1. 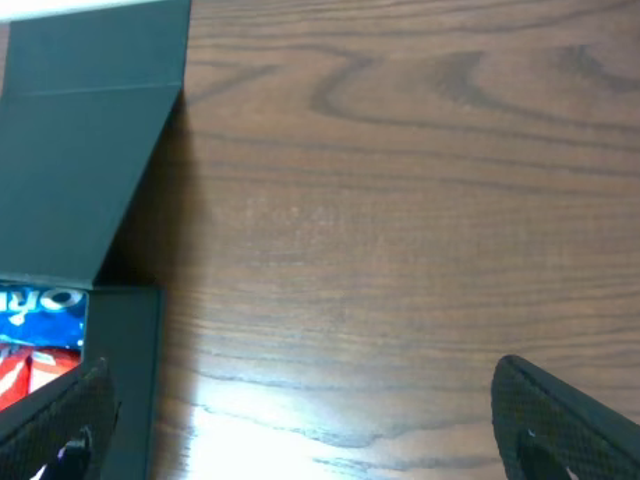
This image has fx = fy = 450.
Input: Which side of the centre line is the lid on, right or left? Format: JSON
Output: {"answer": "left"}
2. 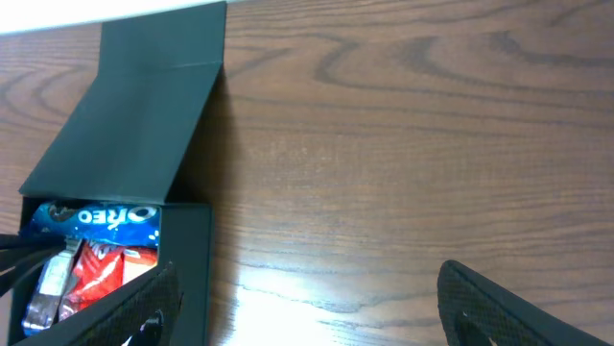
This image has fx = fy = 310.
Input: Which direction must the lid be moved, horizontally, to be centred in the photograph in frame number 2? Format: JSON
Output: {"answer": "right"}
